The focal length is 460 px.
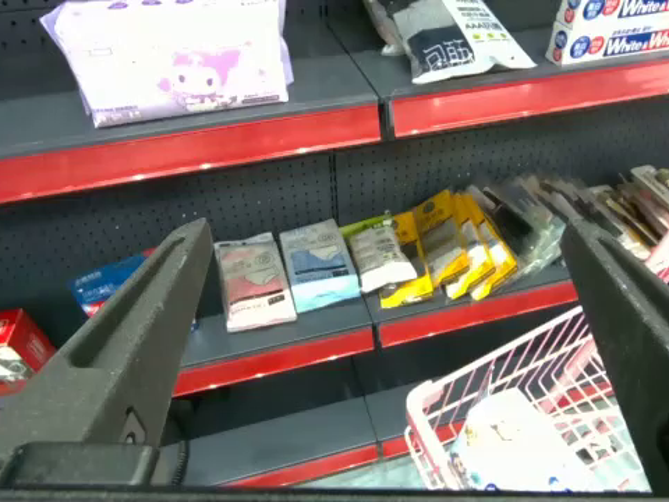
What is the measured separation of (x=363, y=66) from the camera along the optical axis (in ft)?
1.890

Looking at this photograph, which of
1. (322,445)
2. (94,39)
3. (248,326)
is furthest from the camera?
(322,445)

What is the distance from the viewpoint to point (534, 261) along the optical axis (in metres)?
0.822

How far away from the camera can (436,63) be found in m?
0.504

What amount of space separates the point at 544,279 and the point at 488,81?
44.7 cm

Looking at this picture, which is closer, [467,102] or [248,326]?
[467,102]

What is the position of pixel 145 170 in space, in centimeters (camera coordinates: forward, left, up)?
(49.0, 20.1, 8.5)

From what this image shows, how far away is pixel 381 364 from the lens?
3.595 feet

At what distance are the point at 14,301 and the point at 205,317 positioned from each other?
43.0 cm

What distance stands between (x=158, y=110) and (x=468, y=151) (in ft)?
2.134

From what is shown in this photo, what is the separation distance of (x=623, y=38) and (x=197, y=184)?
71.2cm

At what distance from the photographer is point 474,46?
50.7 cm

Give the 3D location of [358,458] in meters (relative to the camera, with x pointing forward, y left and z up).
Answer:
(1.063, -0.055, -0.482)

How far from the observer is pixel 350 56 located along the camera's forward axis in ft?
1.989

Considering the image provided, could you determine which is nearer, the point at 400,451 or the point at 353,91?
the point at 353,91

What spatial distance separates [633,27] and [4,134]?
2.378 feet

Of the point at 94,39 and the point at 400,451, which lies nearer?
the point at 94,39

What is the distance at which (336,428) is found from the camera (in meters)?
1.064

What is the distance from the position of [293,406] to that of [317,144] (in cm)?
76.7

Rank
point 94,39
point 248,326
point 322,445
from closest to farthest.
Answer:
point 94,39, point 248,326, point 322,445

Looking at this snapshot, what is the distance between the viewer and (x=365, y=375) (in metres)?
1.107

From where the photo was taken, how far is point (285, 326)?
80.8cm

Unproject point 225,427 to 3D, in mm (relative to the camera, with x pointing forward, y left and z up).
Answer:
(1079, 258, -414)
